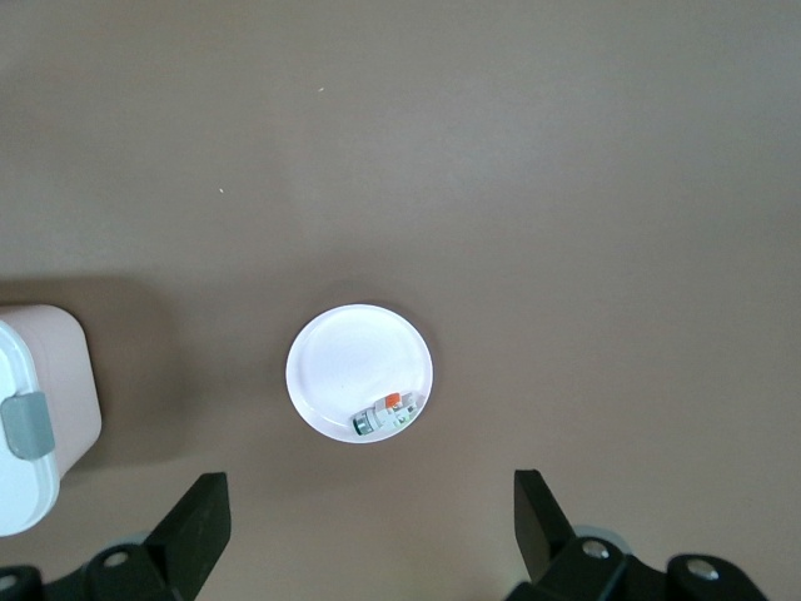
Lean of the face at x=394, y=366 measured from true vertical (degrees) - 88 deg
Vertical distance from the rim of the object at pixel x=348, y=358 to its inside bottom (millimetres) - 13 mm
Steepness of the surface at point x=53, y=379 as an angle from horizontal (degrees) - 78 deg
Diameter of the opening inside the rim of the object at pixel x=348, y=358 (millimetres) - 169 mm
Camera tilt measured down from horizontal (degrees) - 79 deg
